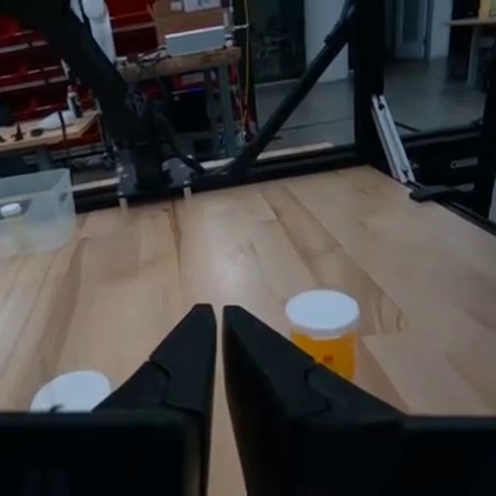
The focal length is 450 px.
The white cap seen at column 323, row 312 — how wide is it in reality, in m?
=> Around 0.044 meters.
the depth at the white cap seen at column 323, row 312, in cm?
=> Around 28.5 centimeters.
